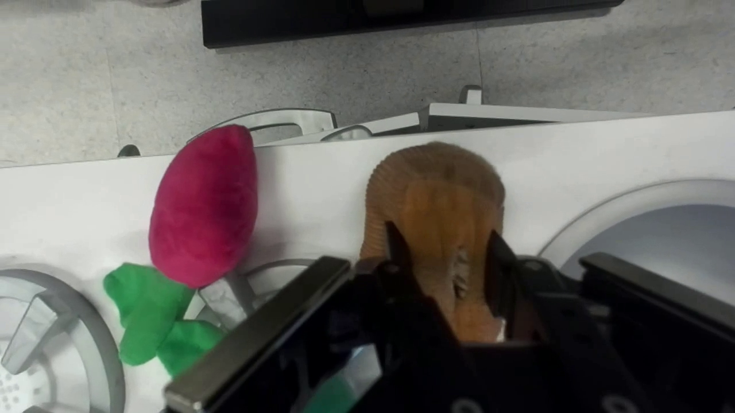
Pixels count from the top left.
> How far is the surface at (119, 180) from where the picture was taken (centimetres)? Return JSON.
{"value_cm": 24.8}
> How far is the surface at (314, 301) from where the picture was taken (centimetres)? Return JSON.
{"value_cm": 10.9}
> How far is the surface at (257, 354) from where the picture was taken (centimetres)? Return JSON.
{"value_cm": 9.0}
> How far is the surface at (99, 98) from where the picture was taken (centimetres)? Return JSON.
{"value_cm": 75.9}
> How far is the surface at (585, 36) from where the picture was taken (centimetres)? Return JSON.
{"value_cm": 62.6}
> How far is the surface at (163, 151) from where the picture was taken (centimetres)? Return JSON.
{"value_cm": 74.3}
